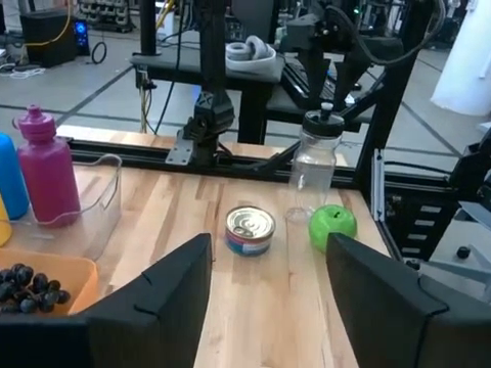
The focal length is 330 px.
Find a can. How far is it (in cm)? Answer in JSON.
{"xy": [250, 220], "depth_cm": 56.0}
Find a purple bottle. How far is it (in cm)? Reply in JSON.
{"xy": [45, 153], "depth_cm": 49.3}
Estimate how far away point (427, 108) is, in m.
4.319
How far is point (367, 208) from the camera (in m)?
0.703
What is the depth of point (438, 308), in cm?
6.1
